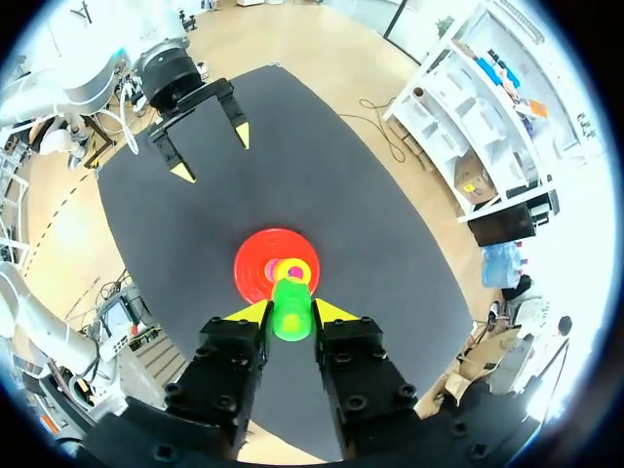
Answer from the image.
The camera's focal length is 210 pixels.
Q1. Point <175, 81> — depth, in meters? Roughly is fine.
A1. Around 0.15 meters

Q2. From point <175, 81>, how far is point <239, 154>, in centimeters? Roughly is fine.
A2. Around 29 centimeters

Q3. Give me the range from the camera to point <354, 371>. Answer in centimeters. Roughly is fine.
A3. Around 7 centimeters

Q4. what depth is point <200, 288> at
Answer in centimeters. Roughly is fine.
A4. Around 38 centimeters

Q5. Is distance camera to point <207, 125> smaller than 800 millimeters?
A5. Yes

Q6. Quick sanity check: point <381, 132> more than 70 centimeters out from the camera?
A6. Yes

